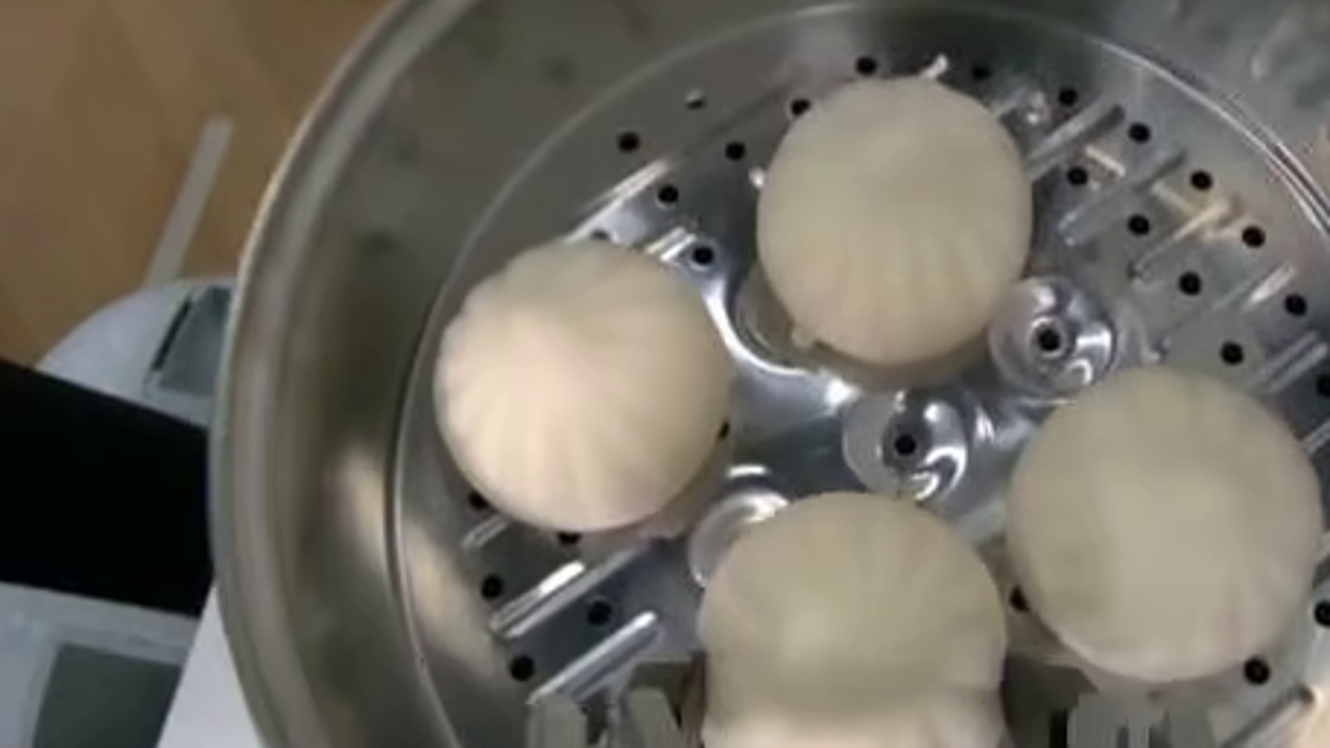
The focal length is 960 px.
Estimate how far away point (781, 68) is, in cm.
29.6
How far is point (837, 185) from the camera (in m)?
0.239
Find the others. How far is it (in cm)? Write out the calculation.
Pixel: (583, 381)
Edge pixels: (516, 258), (647, 519)
Apparent size = √((647 − 516)² + (519 − 258)²) = 292 px
True size ≈ 7.4 cm
Distance from the camera = focal length × true size / apparent size = 960 × 7.4 / 292 = 24.3 cm
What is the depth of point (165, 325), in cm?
100.2
